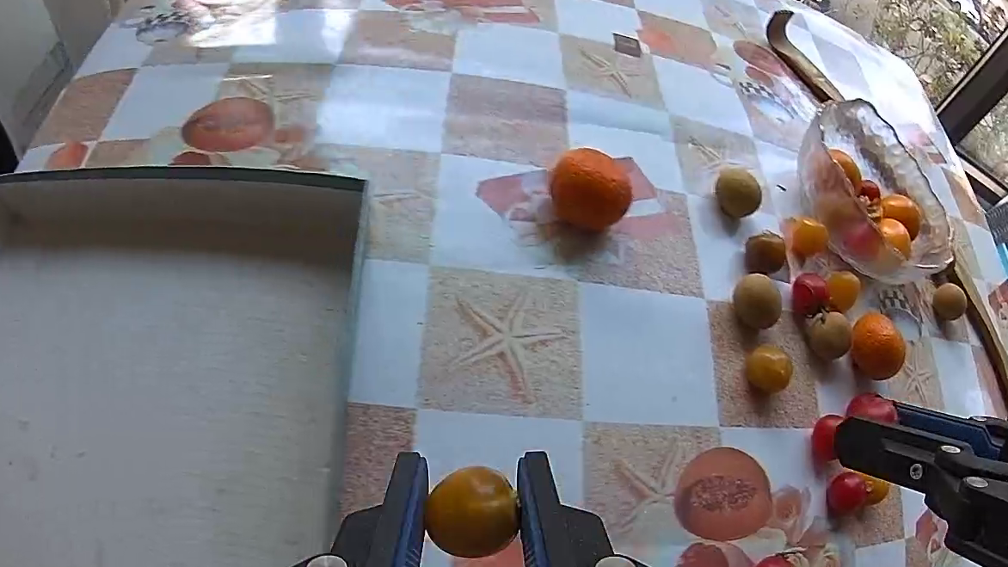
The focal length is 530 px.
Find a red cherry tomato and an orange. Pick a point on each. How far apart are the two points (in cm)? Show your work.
Red cherry tomato: pixel (823, 433), depth ≈ 21.0 cm
Orange: pixel (589, 187), depth ≈ 22.3 cm
Difference across the image ≈ 16.1 cm
Depth difference = 22.3 − 21.0 = 1.3 cm
Straight-line distance = √(difference across the image² + depth difference²) = √(16.1² + 1.3²) = 16.2 cm
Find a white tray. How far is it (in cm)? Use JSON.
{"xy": [126, 417], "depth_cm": 17.9}
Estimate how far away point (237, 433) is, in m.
0.186
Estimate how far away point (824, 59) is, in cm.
37.0
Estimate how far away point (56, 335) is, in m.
0.186
